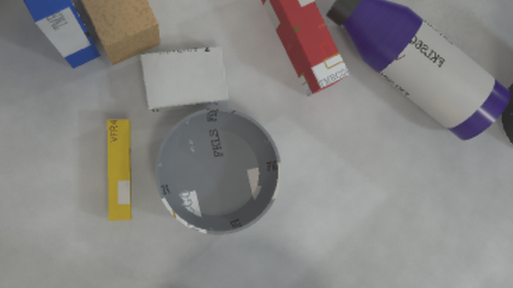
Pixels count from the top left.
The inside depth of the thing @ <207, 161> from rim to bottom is 2 cm.
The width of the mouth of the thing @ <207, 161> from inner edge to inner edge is 8 cm.
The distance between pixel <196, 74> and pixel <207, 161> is 6 cm.
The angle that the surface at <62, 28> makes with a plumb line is 0 deg.
